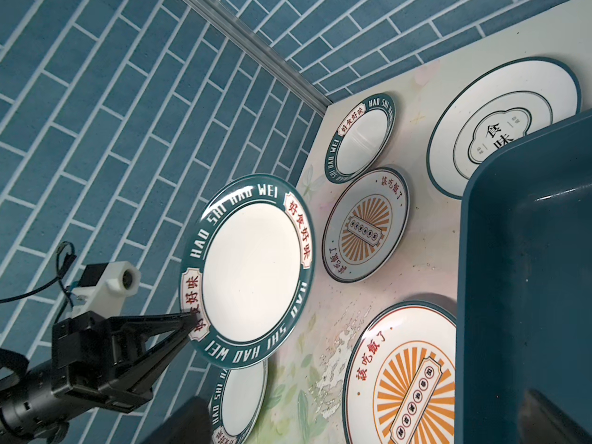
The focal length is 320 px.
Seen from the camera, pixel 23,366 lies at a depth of 32.5 cm.
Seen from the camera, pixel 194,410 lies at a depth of 9.3 cm.
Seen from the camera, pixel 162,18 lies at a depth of 69.0 cm.
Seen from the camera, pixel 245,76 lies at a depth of 76.9 cm.
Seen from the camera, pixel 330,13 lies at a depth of 58.8 cm.
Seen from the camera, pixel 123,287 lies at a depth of 38.1 cm.
